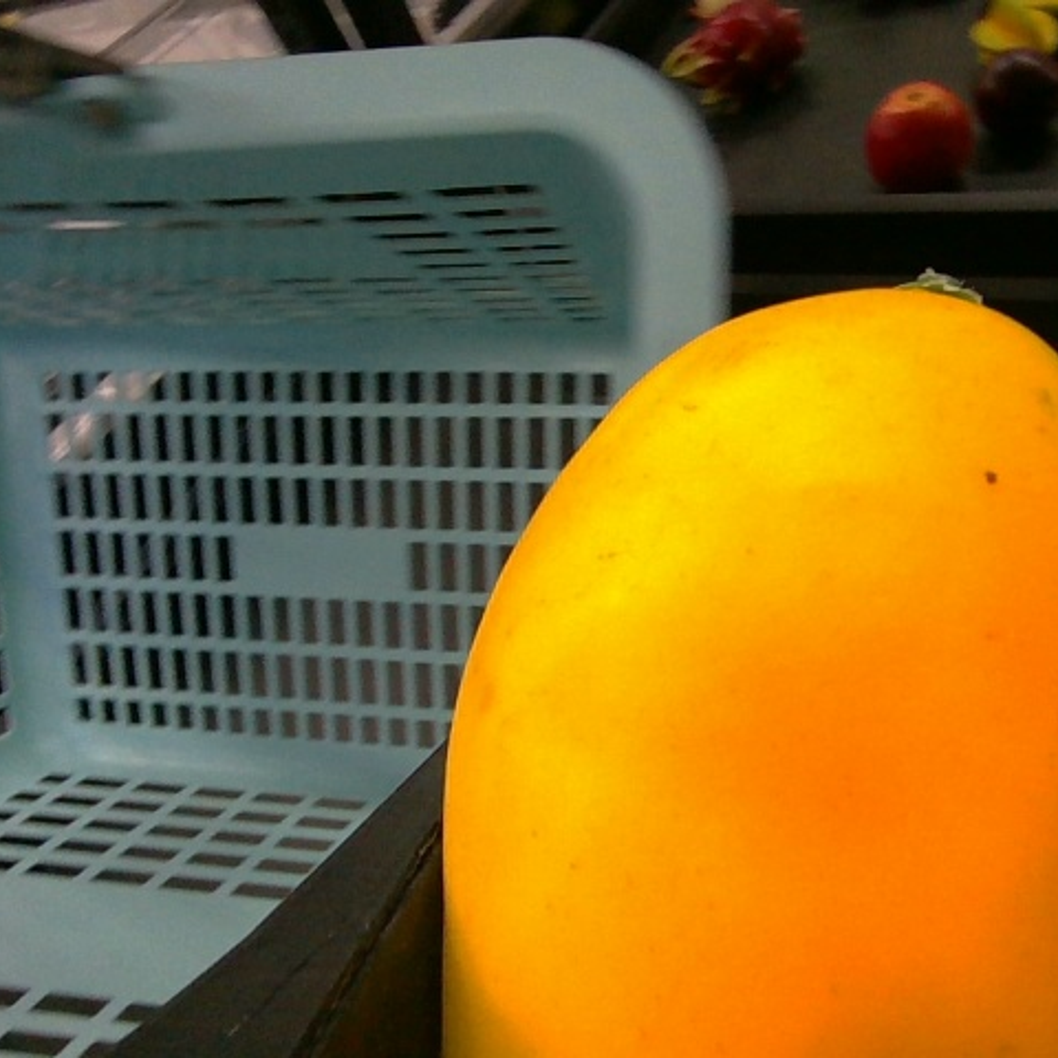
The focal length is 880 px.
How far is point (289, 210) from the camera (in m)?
0.21
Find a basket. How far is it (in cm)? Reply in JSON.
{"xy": [331, 430], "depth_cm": 38.3}
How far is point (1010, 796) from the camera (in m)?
0.06
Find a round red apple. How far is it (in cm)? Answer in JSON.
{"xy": [918, 126], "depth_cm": 77.9}
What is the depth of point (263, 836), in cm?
36.5
